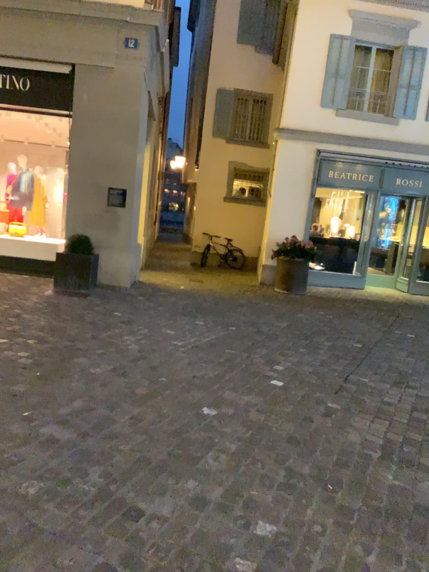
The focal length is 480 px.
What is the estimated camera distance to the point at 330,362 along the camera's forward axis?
447cm

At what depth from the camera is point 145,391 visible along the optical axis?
3.31 metres

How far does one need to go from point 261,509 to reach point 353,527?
40 cm

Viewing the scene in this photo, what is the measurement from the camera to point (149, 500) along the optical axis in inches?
83.0

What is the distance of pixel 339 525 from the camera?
2.08 metres

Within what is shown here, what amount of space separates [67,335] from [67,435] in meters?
1.89

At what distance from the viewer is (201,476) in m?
2.34

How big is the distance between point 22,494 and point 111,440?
583 millimetres

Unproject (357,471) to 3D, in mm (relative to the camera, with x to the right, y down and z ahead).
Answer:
(761, 1015, 2523)

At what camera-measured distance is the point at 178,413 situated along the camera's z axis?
3.02m

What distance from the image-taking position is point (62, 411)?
2.88 meters

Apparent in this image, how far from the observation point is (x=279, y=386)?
3.67 metres

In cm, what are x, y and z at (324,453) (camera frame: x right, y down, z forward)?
(62, 98, 268)

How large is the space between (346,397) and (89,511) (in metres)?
2.18

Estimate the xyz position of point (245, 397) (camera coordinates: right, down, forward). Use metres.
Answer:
(0.23, 0.84, 3.38)

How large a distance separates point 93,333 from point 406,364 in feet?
9.88

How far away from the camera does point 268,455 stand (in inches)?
102
